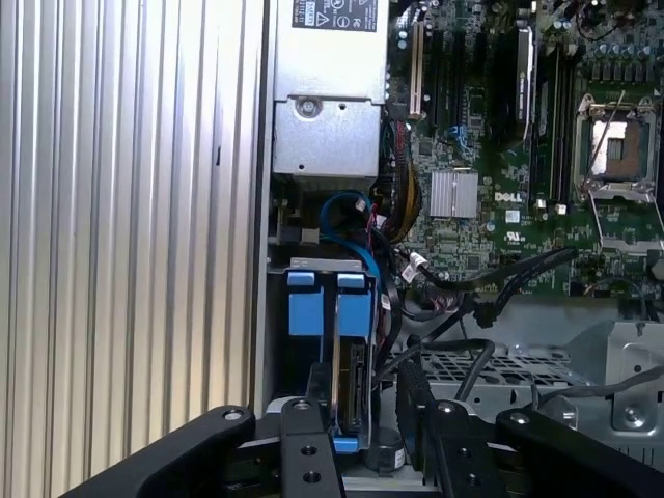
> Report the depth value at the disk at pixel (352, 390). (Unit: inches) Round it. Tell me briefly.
The disk at pixel (352, 390) has a depth from the camera of 10 in.
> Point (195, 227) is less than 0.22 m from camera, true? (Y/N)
N
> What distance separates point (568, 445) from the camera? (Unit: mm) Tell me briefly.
Along the camera's viewing axis, point (568, 445) is 96 mm out.
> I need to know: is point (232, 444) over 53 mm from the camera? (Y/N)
Y
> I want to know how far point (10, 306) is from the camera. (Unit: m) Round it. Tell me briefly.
Relative to the camera, point (10, 306) sits at a depth of 0.41 m.
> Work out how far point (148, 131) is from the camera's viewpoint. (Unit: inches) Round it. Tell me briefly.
Seen from the camera, point (148, 131) lies at a depth of 16 in.
